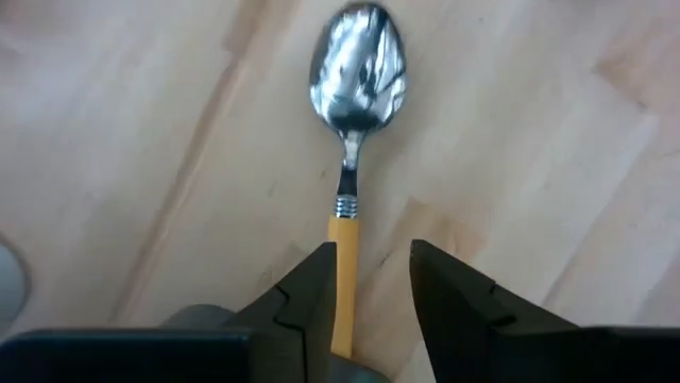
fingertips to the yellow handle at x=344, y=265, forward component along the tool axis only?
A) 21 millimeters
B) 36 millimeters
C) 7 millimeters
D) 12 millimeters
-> B)
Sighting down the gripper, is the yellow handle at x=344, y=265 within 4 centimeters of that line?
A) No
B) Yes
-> B)
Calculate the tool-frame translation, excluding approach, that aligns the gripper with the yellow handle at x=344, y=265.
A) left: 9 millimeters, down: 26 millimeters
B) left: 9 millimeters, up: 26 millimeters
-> A)
